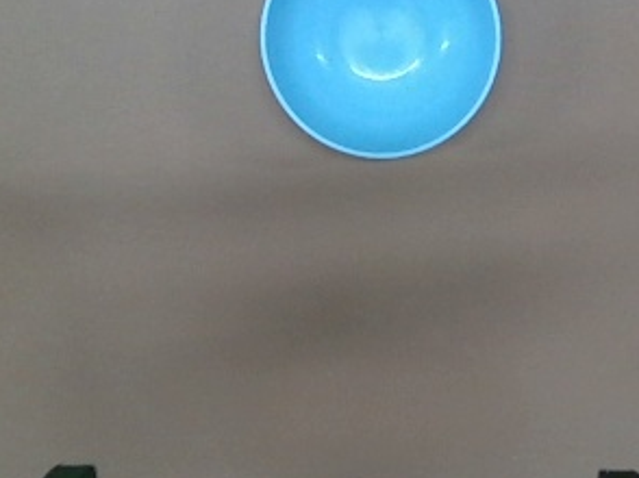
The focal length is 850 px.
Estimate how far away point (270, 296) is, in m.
0.56
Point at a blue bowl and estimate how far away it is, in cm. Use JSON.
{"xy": [381, 14], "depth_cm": 50.3}
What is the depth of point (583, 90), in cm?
53.7
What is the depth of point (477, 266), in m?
0.56
